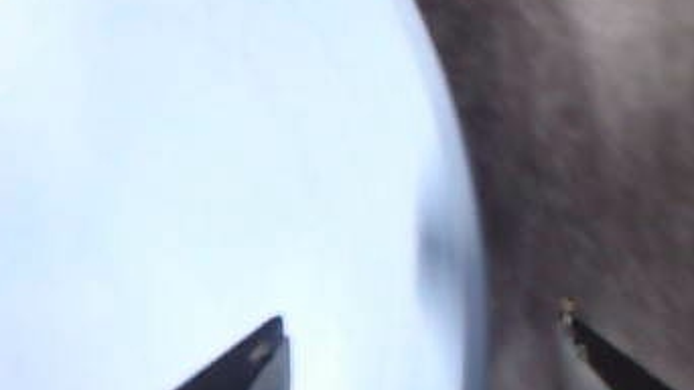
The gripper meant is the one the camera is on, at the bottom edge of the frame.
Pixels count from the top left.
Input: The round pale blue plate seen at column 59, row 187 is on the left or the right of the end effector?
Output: Left.
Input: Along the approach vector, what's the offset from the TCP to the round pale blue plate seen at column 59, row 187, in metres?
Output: 0.080 metres.
